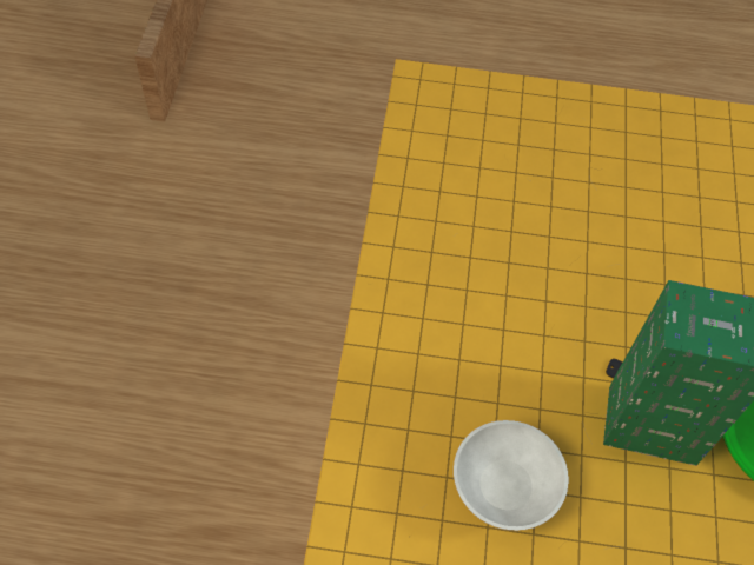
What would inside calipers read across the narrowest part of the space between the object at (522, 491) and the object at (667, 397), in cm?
6.5 cm
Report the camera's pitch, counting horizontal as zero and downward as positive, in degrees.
58°
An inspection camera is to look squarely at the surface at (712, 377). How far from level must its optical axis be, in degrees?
0°
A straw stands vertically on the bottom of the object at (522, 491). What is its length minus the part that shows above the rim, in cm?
3.5 cm
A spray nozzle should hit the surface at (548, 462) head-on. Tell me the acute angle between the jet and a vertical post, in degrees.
51°
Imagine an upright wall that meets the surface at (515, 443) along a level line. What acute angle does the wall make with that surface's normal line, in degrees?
45°
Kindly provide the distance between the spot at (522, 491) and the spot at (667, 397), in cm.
19.6 cm
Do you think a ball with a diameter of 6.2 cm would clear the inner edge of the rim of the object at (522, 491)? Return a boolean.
True
